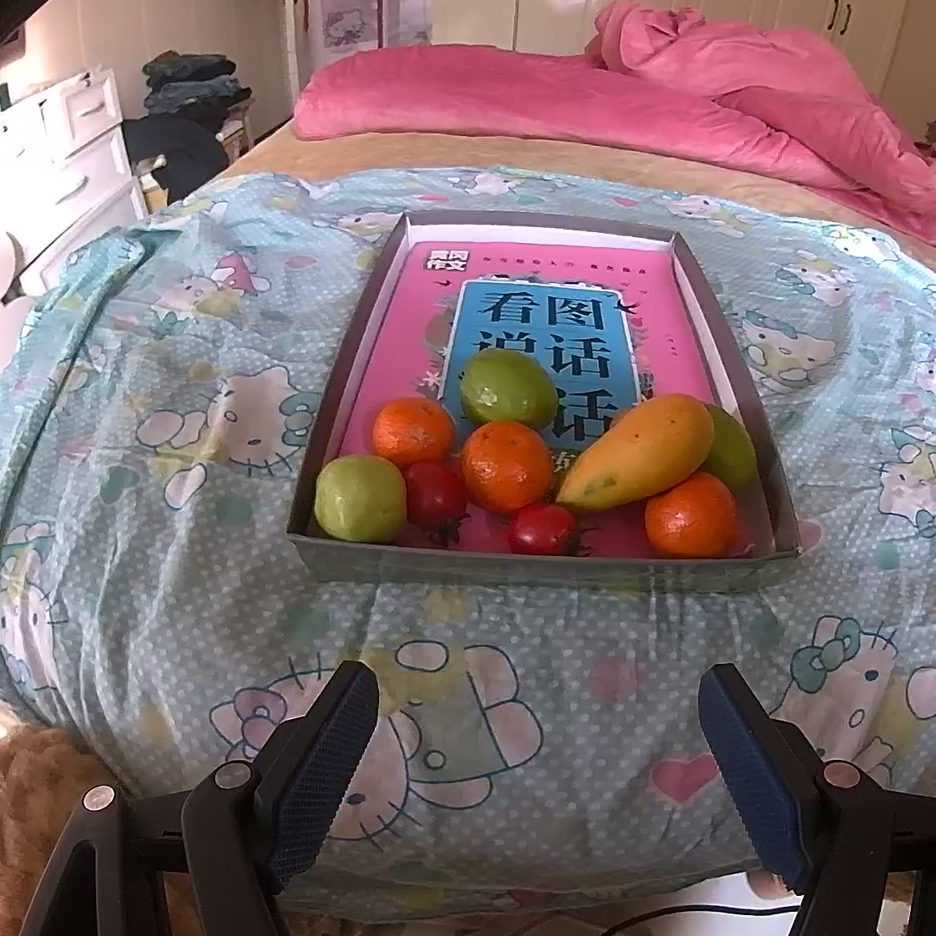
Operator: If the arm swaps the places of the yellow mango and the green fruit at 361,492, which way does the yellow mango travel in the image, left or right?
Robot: left
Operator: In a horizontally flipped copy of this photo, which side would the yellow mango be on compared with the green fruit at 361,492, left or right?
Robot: left
